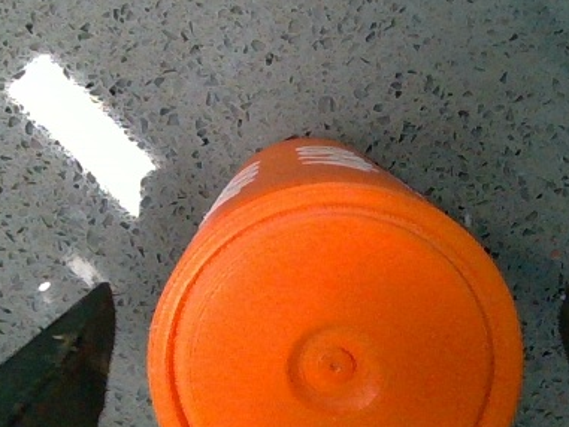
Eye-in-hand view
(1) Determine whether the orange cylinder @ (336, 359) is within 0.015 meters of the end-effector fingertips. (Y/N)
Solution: N
